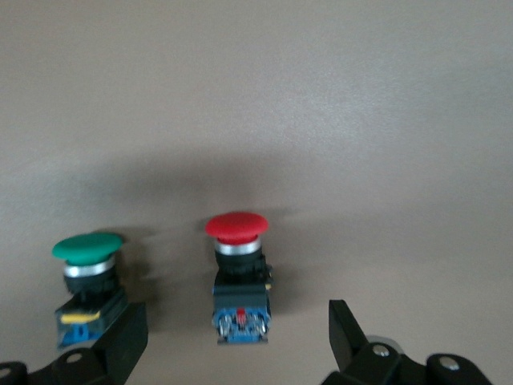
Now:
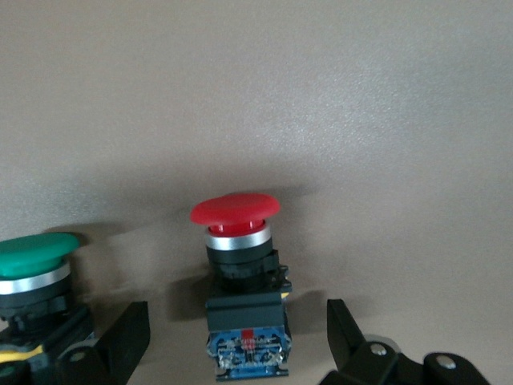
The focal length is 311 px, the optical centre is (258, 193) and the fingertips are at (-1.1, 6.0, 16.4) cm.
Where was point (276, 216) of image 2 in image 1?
[266, 230]
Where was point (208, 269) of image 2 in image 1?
[213, 265]
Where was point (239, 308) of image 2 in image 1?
[236, 294]
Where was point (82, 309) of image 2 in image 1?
[121, 289]
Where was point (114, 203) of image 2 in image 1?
[147, 213]
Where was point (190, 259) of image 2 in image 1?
[201, 256]
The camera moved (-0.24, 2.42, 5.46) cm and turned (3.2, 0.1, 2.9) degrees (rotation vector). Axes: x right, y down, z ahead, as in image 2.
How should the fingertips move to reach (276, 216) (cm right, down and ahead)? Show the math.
Match in image 1: (266, 230)
Lens distortion: small
With the camera's turn undone = (266, 230) rotated by (-3.2, -0.1, -2.9) degrees = (268, 247)
Shift in y = 247 - 216 = 31 px
Pixels from centre = 247 - 193 = 54 px
Depth = (focal length * move down - pixels from centre * move ahead) / shift = (311 * 2.42 - 54 * 5.46) / 31 = (752.62 - 294.84) / 31 = 457.78 / 31 = 14.8 cm
Right of the camera = (x - centre x) * depth / focal length = (276 - 258) * 14.8 / 311 = 0.9 cm
Down from the camera = (y - centre y) * depth / focal length = (216 - 193) * 14.8 / 311 = 1.1 cm
From the fingertips = (right, down, depth) - fingertips = (0.9, 1.1, 14.8) - (-1.1, 6.0, 16.4) = (2.0, -4.9, -1.6) cm
Is that point where the fingertips would close? no
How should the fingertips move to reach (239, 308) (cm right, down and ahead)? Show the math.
Match in image 1: (236, 294)
Lens distortion: small
With the camera's turn undone = (236, 294) rotated by (-3.2, -0.1, -2.9) degrees = (241, 315)
Shift in y = 315 - 308 = 7 px, too small to triangulate
Depth ~ 13.5 cm
Right of the camera = (x - centre x) * depth / focal length = (239 - 258) * 13.5 / 311 = -0.8 cm
Down from the camera = (y - centre y) * depth / focal length = (308 - 193) * 13.5 / 311 = 5.0 cm
From the fingertips = (right, down, depth) - fingertips = (-0.8, 5.0, 13.5) - (-1.1, 6.0, 16.4) = (0.3, -1.0, -2.9) cm
Is that point where the fingertips would close? maybe
